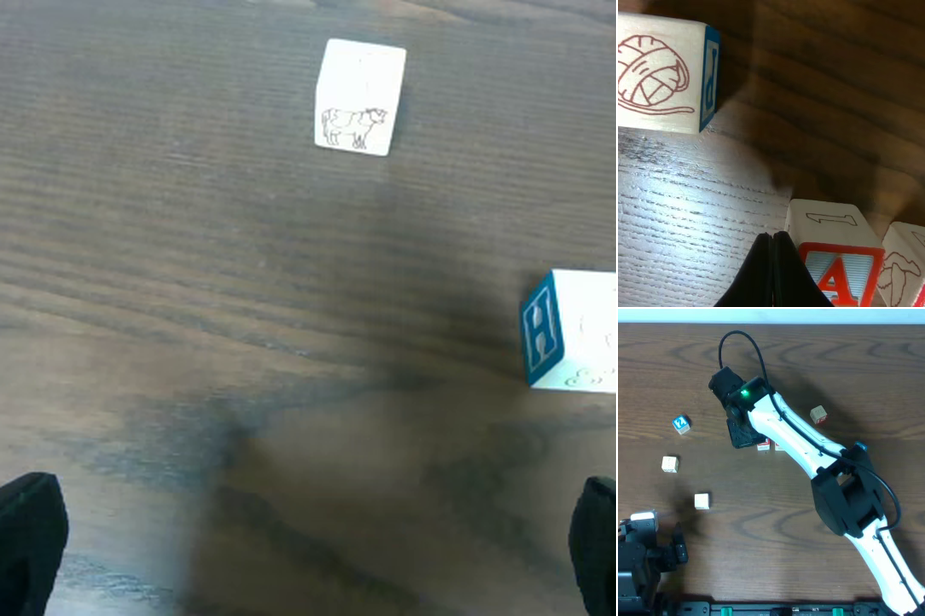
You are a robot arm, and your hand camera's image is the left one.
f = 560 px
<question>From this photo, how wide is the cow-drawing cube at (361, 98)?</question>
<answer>About 3.1 centimeters.</answer>
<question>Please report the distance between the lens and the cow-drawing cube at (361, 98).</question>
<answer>About 20.2 centimeters.</answer>
